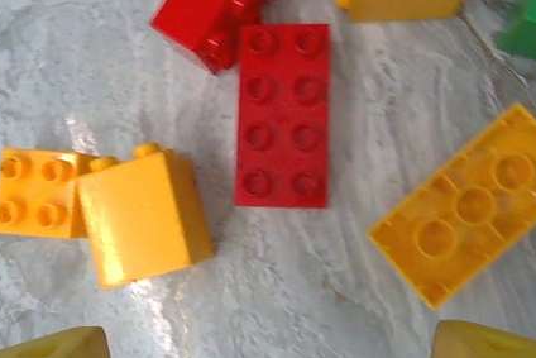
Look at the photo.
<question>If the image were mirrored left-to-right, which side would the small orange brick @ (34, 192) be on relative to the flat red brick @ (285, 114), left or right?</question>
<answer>right</answer>
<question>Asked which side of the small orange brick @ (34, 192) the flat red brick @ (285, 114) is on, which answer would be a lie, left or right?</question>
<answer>left</answer>
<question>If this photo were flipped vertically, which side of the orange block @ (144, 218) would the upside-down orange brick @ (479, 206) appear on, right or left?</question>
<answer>right</answer>
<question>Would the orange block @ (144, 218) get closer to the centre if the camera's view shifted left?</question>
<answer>yes</answer>
